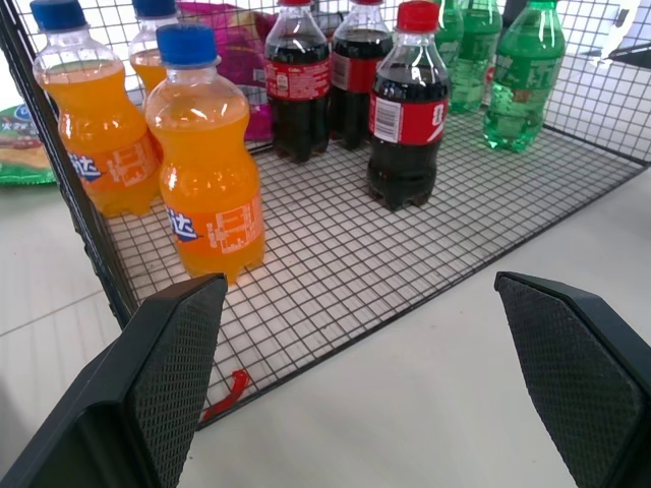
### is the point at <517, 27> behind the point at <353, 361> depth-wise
Yep

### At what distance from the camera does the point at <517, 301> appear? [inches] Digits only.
3.7

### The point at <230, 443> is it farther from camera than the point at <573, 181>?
Nope

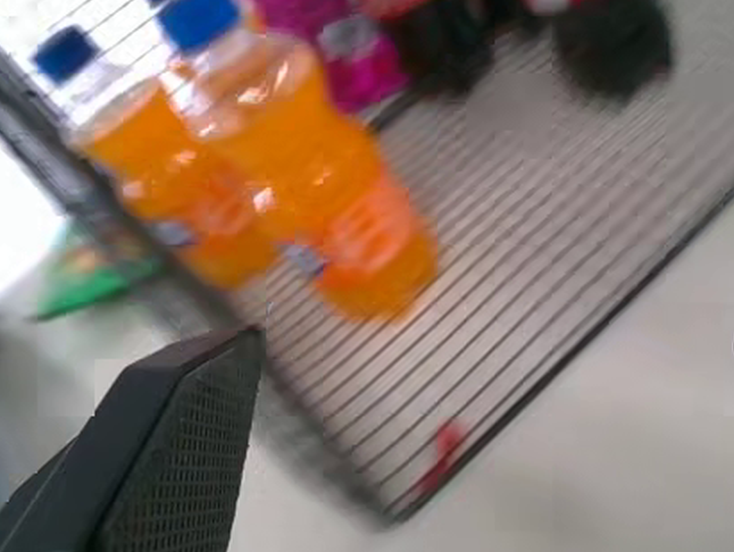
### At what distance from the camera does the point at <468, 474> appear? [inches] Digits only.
9.7

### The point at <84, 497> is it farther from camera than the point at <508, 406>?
Nope

